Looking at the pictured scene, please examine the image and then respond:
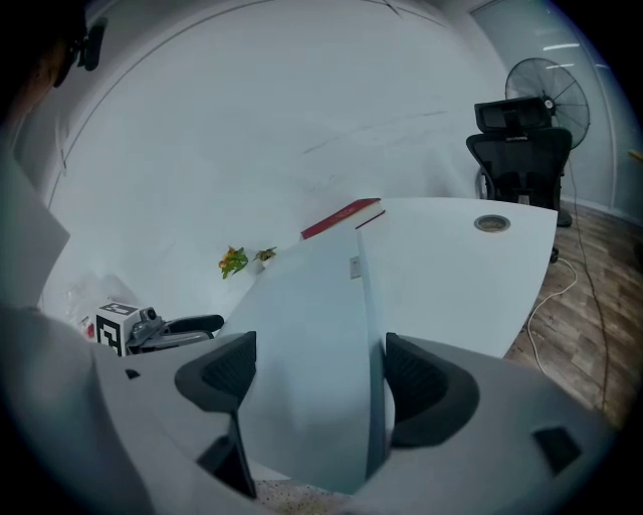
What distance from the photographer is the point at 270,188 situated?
51.5cm

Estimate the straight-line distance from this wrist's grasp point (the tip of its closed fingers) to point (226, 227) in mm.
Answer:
567

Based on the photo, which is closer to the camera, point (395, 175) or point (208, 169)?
point (208, 169)

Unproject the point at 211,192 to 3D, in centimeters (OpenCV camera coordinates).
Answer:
(-40.7, -24.8, 46.2)

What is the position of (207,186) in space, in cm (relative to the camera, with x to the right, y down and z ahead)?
(-42.1, -27.1, 45.1)

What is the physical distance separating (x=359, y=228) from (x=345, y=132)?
1.383 feet

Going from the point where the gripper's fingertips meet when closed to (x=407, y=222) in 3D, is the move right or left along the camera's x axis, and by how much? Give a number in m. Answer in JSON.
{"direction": "right", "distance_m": 0.221}

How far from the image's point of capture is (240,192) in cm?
49.2

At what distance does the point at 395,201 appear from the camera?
51.3 centimetres

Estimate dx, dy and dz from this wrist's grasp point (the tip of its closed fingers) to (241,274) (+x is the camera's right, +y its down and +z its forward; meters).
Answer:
(-0.309, 0.005, 0.453)

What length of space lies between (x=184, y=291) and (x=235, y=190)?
498 millimetres

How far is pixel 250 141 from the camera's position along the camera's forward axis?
0.44m

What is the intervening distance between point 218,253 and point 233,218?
155 mm

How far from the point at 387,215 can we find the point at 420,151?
534mm

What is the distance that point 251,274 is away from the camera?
0.57 meters

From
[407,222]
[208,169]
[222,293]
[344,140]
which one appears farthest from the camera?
[222,293]

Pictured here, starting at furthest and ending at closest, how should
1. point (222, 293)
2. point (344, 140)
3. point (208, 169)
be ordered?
1. point (222, 293)
2. point (344, 140)
3. point (208, 169)

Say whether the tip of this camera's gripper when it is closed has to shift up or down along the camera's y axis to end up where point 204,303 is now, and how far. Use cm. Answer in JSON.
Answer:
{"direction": "down", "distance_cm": 14.5}

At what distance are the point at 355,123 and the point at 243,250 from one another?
0.68 m

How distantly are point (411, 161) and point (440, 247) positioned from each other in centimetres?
64.2

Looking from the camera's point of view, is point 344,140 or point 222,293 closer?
point 344,140

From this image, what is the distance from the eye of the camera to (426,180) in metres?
0.65

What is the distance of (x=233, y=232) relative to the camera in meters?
0.53

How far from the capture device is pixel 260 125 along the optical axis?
1.403ft

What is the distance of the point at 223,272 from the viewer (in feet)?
1.59

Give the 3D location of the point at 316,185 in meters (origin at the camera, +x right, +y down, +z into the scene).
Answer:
(-0.017, -0.285, 0.549)

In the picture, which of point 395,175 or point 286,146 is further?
point 395,175
